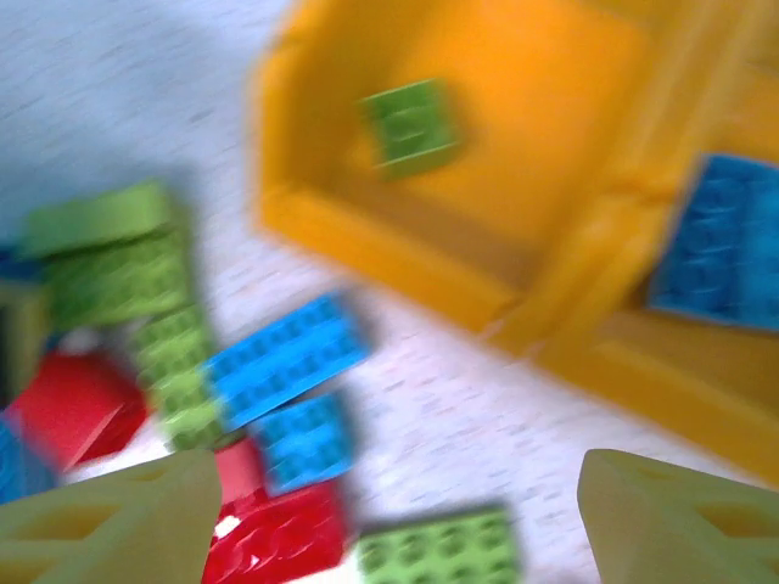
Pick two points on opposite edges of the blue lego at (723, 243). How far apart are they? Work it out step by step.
Physical size ≈ 6.4 cm
Edges: (711, 320), (738, 157)
Size in the image = √((738 − 711)² + (320 − 157)²) = 165 px
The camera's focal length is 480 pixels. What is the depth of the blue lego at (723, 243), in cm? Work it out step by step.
Distance = focal length × physical size ÷ size in the image = 480 × 6.4 ÷ 165 = 18.6 cm
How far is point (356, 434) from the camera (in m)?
0.209
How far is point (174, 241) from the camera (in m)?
0.209
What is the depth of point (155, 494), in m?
0.072
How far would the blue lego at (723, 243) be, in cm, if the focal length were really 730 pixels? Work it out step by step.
Distance = focal length × physical size ÷ size in the image = 730 × 6.4 ÷ 165 = 28.3 cm
